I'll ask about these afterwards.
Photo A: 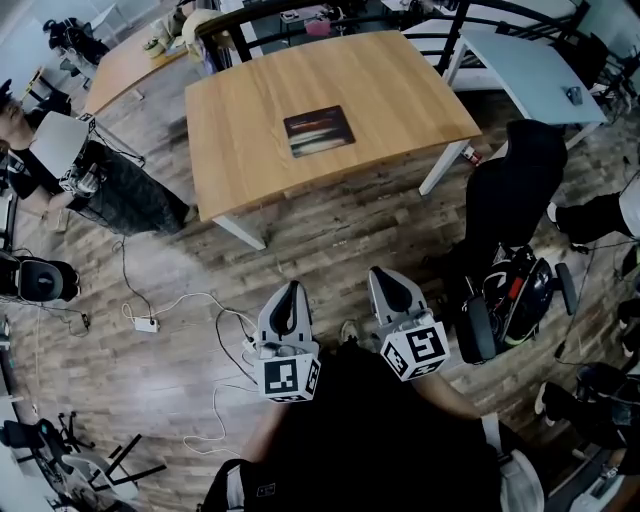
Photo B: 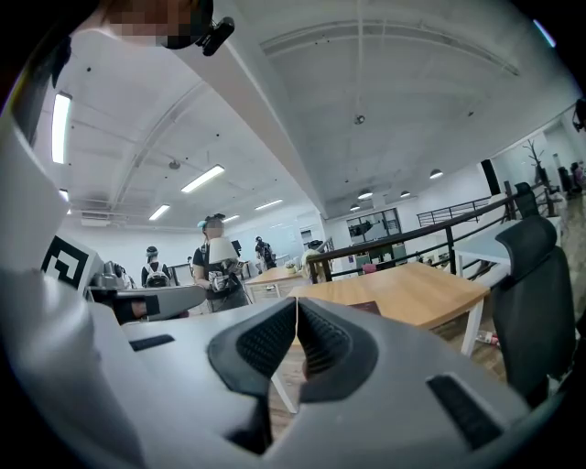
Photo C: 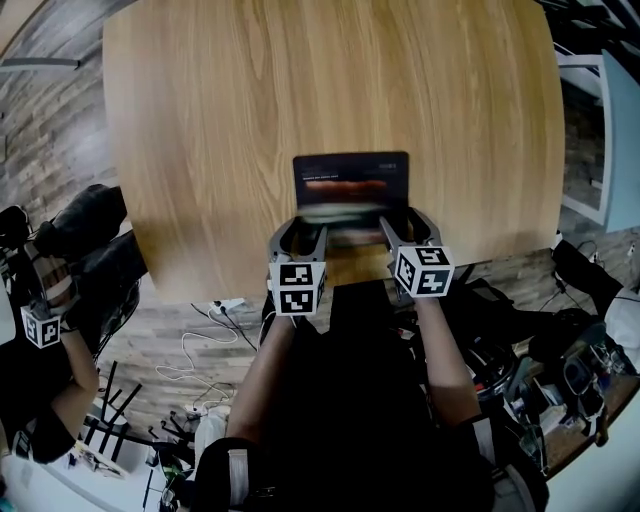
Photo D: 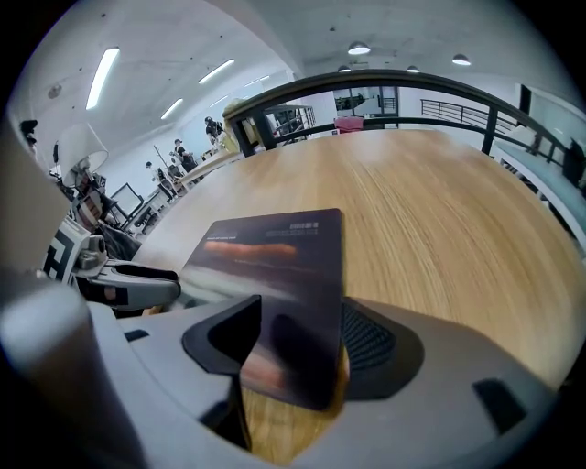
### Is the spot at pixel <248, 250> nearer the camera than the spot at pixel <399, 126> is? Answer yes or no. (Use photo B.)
no

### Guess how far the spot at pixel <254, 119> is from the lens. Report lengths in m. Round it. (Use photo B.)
0.9 meters

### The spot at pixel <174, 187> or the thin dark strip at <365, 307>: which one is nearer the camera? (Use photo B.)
the thin dark strip at <365, 307>

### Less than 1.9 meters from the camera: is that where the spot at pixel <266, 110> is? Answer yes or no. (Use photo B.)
yes

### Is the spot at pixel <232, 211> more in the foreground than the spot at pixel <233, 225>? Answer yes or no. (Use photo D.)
no

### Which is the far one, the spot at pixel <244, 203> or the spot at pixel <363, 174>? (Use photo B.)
the spot at pixel <244, 203>

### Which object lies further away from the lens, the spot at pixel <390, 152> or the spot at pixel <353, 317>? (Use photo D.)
the spot at pixel <390, 152>

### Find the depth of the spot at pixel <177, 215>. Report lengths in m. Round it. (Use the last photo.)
0.4 meters

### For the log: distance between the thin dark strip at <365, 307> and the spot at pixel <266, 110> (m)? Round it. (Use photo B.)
1.4 meters

